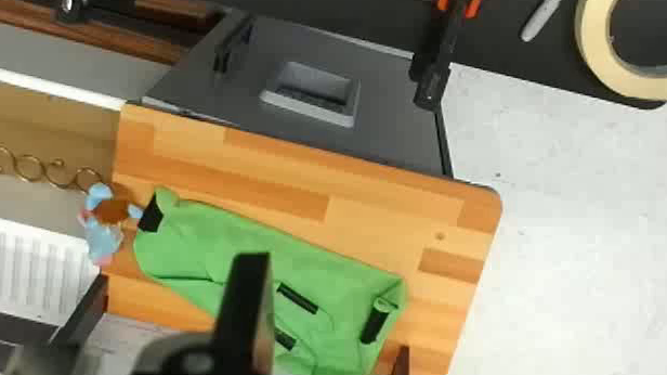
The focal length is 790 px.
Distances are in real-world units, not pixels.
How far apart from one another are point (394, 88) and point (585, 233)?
0.495 m

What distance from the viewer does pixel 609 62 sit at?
0.536 metres

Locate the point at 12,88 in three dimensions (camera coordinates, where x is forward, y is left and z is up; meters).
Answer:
(0.875, 0.347, 0.107)

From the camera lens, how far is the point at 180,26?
112.9 centimetres

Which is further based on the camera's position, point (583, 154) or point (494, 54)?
point (583, 154)

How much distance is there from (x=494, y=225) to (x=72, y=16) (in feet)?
1.437

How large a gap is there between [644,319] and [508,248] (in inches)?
11.05

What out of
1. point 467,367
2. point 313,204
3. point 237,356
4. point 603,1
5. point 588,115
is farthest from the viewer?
point 467,367

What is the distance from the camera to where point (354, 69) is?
3.559 feet

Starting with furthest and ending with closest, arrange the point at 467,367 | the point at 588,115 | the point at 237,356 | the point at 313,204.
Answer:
the point at 467,367 > the point at 588,115 > the point at 313,204 > the point at 237,356

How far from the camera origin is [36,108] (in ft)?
2.898

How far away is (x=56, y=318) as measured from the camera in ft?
2.888

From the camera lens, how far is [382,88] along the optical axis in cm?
104.3

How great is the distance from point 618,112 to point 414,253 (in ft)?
2.011

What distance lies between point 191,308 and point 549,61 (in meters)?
0.480

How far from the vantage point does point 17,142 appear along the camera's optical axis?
2.961ft

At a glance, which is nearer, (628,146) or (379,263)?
(379,263)

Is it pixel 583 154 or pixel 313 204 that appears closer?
pixel 313 204

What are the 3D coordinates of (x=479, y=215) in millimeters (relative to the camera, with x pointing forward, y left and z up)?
(787, -145, -28)

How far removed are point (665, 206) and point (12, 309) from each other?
3.292 feet

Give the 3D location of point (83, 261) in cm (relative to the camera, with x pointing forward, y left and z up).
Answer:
(84.9, 26.3, -7.9)

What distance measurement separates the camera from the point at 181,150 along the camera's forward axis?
31.06 inches

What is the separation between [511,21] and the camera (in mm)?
546
